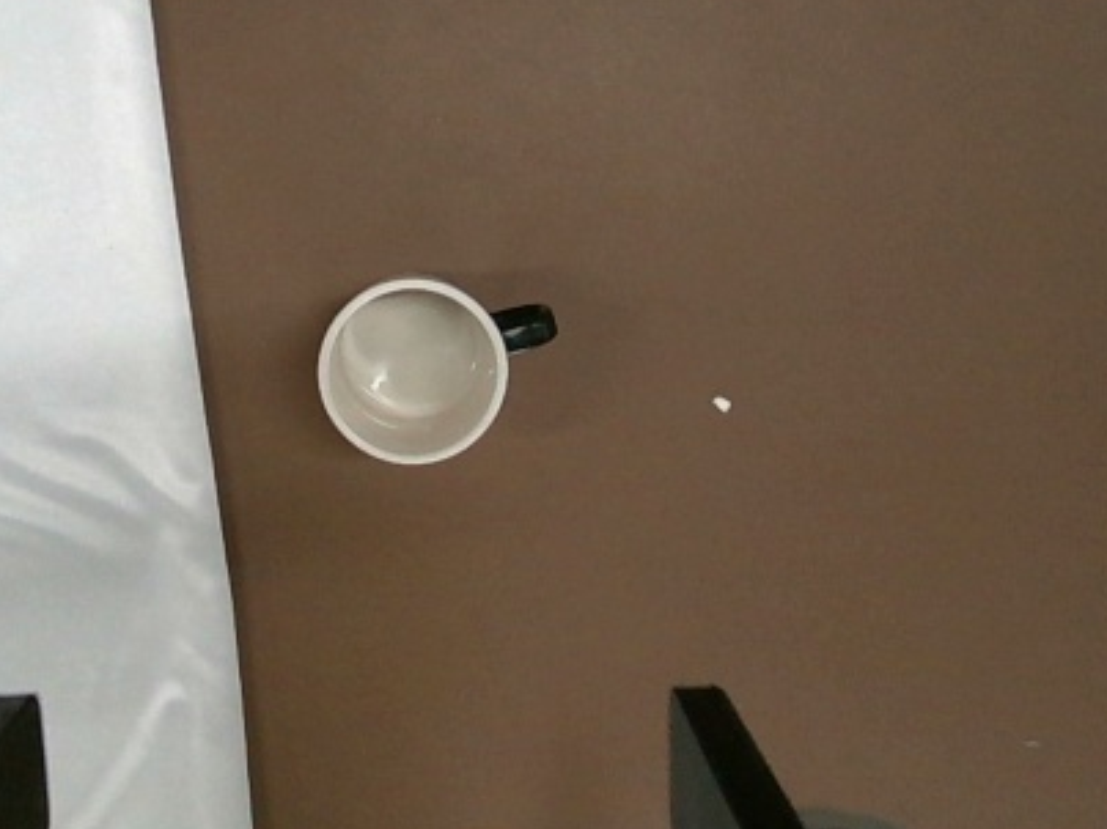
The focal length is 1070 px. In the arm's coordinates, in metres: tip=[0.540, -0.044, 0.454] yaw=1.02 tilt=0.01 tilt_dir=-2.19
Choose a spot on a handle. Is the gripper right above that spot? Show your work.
Handle: at (528, 328)
Where the gripper would land: (410, 331)
Gap right in the picture ≈ 0.065 m
Gap up in the picture ≈ 0.006 m
Picture right, in the arm's axes = (cos(yaw), sin(yaw)) = (cos(1.02), sin(1.02)) = (0.523, 0.852)
Picture up, in the arm's axes = (-sin(yaw), cos(yaw)) = (-0.852, 0.523)
Move = gap right × picture right + gap up × picture up = 0.065 × (0.523, 0.852) + 0.006 × (-0.852, 0.523) = (0.029, 0.059) m
Target = tip + move = (0.540, -0.044) + (0.029, 0.059) = (0.569, 0.015) m
Distance to move = √(0.029² + 0.059²) = 0.066 m
Lined up (within 0.02 m)? 0.066 ≥ 0.02, so no
